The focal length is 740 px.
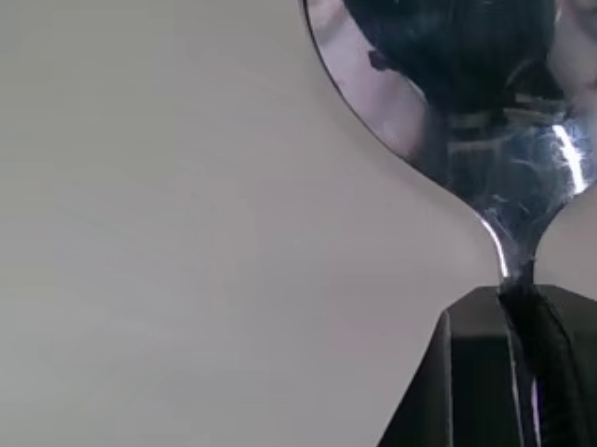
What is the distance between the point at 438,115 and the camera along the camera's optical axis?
0.094m

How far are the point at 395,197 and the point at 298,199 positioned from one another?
0.046 feet

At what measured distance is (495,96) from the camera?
9.3 cm

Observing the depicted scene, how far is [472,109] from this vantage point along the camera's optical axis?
0.306ft

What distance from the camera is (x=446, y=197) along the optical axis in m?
0.106

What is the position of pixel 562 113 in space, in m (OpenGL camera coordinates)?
(0.034, 0.014, -0.093)

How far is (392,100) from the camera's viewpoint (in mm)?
95

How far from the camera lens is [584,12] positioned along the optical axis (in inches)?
3.59

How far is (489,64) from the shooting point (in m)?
0.092

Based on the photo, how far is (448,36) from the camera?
3.60 inches

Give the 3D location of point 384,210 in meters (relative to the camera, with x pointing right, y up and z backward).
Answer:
(0.013, 0.002, -0.107)

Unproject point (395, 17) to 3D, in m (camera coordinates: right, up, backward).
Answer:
(0.012, 0.025, -0.092)

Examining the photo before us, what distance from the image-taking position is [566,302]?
79 mm

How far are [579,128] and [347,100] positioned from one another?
0.031 m
